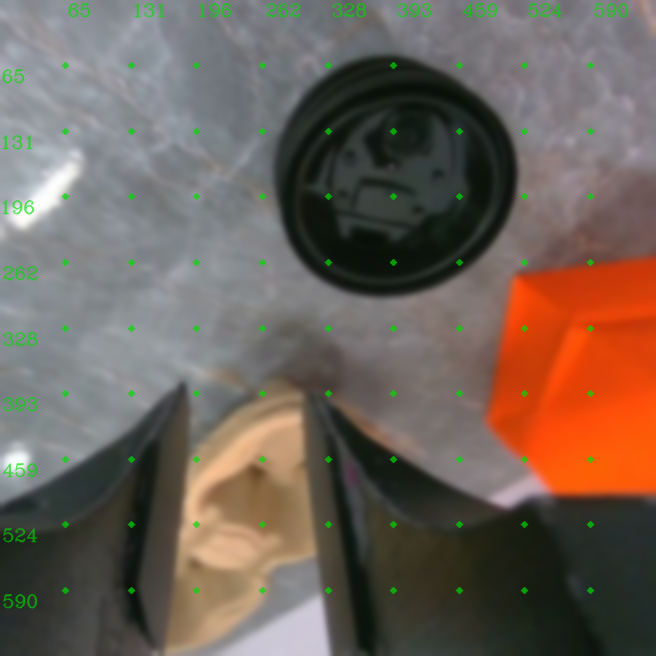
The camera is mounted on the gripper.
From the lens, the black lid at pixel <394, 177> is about twenty-two centimetres away.
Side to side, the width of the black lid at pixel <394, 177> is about ten centimetres.
